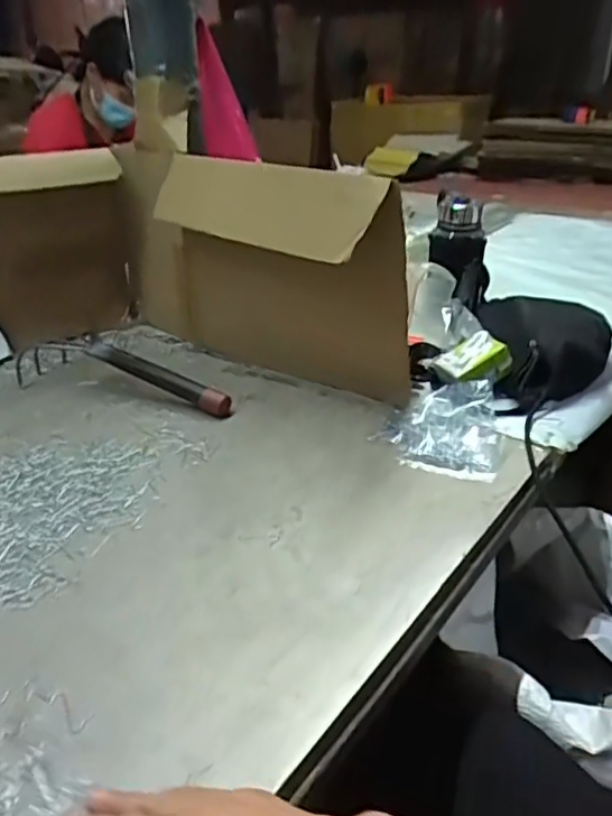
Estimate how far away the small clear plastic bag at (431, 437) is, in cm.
65.9
